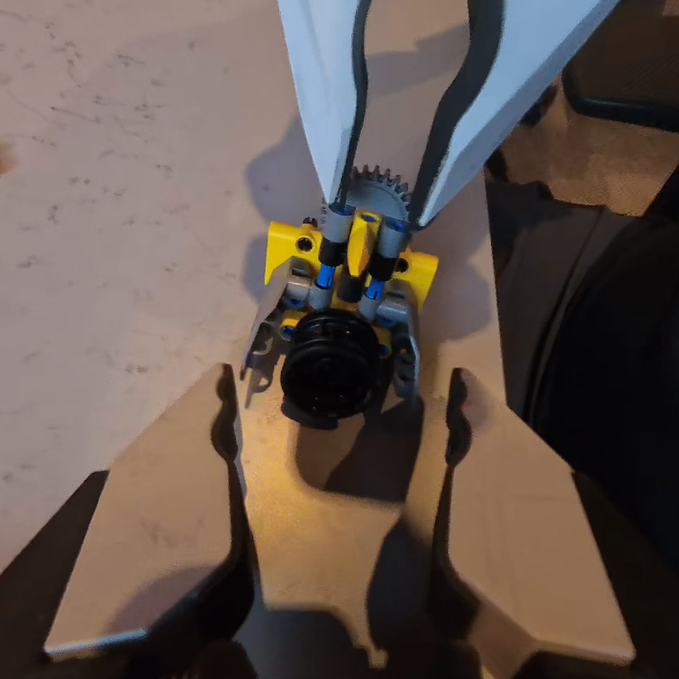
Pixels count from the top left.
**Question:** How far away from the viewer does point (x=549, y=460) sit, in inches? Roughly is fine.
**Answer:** Approximately 4 in.

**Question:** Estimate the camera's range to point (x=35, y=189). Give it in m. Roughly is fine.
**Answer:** I'd say 0.18 m.

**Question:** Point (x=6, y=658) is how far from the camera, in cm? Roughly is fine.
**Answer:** The camera is 5 cm from point (x=6, y=658).

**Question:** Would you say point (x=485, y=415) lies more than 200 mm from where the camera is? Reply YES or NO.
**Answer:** NO.

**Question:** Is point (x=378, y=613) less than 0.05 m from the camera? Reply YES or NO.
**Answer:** NO.

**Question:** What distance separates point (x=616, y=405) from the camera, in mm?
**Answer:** About 232 mm from the camera.

